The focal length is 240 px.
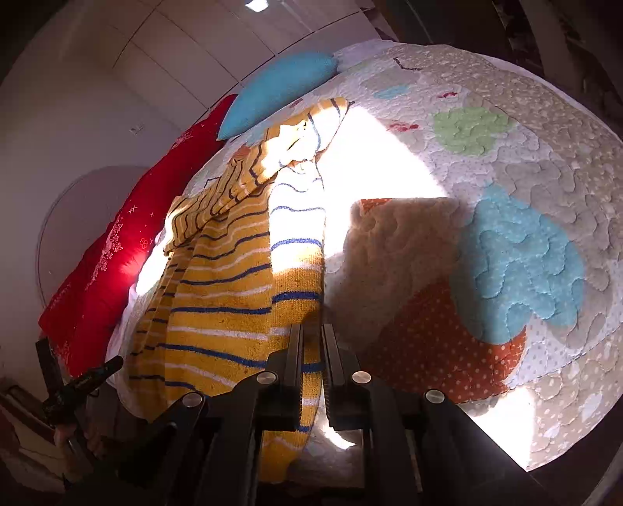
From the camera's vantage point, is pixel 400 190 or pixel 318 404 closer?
pixel 318 404

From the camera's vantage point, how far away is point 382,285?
5.37 inches

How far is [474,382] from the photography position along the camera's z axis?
0.081 m

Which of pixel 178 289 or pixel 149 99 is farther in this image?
pixel 149 99

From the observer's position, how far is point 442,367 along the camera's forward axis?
0.095 m

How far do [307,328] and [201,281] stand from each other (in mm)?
154

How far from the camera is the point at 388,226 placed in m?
0.155

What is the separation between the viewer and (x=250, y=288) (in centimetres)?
19.9

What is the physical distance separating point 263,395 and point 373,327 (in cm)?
7.7

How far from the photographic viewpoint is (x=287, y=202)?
20.9 centimetres

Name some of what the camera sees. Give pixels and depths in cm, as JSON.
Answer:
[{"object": "sweater", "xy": [230, 296], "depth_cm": 20.5}]

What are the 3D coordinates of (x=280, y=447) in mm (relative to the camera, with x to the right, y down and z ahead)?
(-16, 107, 114)

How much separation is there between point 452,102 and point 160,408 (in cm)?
45.7

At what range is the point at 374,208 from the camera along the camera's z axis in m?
0.171

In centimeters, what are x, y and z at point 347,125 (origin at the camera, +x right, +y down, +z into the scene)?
(5.1, -18.8, 27.2)

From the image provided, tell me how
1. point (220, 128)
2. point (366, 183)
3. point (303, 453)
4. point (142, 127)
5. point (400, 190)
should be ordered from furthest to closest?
point (142, 127) → point (220, 128) → point (366, 183) → point (400, 190) → point (303, 453)

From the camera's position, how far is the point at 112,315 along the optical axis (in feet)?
1.742

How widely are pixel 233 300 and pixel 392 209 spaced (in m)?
0.148
